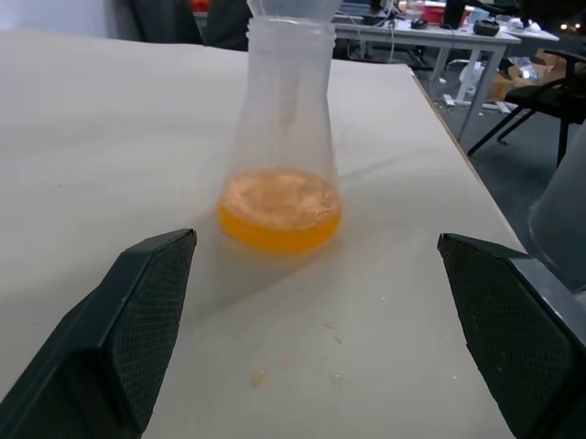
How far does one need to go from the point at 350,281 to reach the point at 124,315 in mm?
162

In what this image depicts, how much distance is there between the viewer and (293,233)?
0.219 meters

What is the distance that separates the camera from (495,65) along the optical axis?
125.7cm

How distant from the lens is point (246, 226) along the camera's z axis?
0.221 meters

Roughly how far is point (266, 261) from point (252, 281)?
19 millimetres

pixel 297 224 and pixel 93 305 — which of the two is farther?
pixel 297 224

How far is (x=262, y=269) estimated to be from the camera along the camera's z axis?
8.38 inches

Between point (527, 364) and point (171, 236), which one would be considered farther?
point (171, 236)

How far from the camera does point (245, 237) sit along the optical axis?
0.742 ft

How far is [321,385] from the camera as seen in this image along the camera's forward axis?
15.5 centimetres

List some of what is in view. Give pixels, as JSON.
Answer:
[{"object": "funnel", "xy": [295, 8]}, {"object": "bottle", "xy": [279, 118]}]

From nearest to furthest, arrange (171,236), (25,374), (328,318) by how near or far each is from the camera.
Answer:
1. (25,374)
2. (171,236)
3. (328,318)

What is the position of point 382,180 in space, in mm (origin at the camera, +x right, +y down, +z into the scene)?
(79, -36, 317)

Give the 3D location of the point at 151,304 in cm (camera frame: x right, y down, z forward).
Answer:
(-2.8, 1.6, 7.1)

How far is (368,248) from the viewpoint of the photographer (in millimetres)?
236

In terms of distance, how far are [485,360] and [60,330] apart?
8.4 centimetres

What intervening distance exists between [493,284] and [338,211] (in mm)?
177

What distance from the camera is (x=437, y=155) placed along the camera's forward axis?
379 mm
